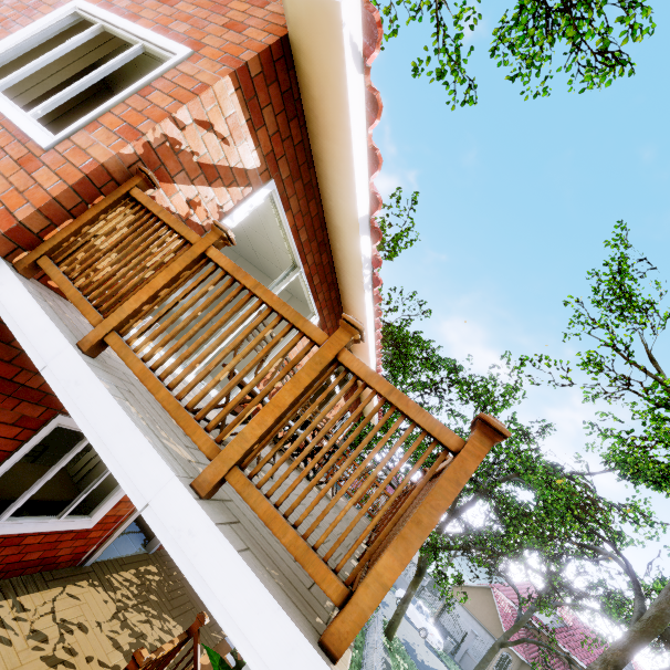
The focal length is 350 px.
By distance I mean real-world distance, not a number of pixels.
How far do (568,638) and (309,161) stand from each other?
149 feet

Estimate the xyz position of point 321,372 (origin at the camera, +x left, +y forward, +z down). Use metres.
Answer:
(0.07, 1.75, 0.19)

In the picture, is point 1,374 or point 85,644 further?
point 85,644

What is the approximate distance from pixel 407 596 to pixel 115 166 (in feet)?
73.4

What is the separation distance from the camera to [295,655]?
1.22 m

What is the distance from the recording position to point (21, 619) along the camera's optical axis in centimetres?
384

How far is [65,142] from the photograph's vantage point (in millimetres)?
2600

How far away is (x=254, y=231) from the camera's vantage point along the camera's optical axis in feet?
24.4

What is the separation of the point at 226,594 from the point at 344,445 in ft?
2.36

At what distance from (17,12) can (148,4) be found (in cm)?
159

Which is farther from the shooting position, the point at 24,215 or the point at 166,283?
the point at 24,215

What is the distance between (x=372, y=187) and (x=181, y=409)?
3.19 m

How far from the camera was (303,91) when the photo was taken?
326 centimetres

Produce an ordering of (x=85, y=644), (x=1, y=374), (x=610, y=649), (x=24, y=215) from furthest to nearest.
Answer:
(x=610, y=649), (x=85, y=644), (x=1, y=374), (x=24, y=215)

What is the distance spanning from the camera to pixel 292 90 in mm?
3239

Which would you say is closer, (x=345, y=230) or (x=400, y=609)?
(x=345, y=230)

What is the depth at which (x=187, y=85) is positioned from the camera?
273 centimetres

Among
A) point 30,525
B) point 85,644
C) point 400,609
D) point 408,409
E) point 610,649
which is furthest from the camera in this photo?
point 400,609

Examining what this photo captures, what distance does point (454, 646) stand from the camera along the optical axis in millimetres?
27291

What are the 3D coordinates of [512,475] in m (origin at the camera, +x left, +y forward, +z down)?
(-8.97, 17.83, 7.14)

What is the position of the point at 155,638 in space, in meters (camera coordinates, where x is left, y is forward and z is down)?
(2.60, 5.04, 4.39)

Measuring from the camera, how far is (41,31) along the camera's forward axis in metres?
3.51

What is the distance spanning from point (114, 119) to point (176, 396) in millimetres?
2250
